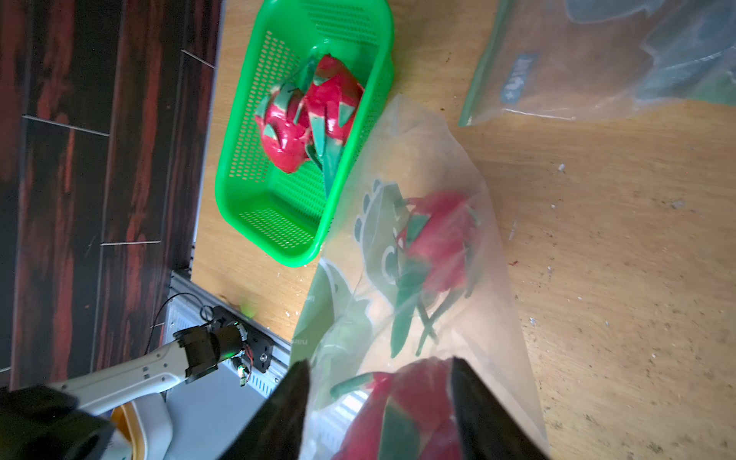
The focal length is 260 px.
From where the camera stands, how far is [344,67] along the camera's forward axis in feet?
1.204

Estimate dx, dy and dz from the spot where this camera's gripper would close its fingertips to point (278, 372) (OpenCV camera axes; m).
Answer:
(-0.196, 0.230, 0.439)

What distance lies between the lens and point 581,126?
1.009 feet

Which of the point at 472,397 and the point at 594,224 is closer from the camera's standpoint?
the point at 472,397

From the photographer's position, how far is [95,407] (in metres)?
0.355

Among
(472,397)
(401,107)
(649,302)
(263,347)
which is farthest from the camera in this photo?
(263,347)

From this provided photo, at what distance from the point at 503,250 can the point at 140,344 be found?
0.934 meters

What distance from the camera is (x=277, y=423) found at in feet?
0.240

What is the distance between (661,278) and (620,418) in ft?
0.507

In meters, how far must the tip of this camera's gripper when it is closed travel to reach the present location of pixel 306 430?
0.038

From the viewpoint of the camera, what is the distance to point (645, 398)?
0.924ft

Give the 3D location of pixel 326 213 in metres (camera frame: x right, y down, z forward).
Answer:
(-0.064, -0.019, 0.355)

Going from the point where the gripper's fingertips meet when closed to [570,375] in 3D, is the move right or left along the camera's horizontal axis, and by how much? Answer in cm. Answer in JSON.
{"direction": "right", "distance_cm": 23.9}

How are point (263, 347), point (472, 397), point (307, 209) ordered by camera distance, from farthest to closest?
point (263, 347), point (307, 209), point (472, 397)

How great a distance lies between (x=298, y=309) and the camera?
0.513 meters

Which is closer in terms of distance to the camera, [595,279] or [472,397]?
[472,397]

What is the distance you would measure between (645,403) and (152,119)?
988 millimetres

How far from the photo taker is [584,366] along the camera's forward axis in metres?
0.306

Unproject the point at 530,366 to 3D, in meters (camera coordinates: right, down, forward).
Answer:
(0.202, 0.165, 0.329)

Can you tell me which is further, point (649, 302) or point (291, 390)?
point (649, 302)

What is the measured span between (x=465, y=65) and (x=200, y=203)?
68.7cm

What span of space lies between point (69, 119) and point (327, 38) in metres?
0.534

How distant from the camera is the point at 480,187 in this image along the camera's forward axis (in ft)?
1.168

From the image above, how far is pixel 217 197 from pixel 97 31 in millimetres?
408

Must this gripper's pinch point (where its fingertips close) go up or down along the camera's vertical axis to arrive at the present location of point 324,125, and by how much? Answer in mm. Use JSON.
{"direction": "up", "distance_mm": 186}

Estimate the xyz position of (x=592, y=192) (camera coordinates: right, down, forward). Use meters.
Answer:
(0.259, -0.039, 0.302)

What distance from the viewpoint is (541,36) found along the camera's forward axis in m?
0.323
